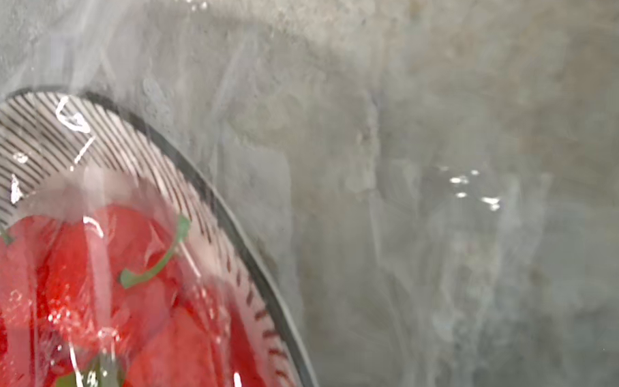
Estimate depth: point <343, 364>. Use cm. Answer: The depth is 12.8 cm.
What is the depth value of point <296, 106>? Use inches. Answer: 5.1 in or so.
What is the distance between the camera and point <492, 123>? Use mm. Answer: 109 mm from the camera.
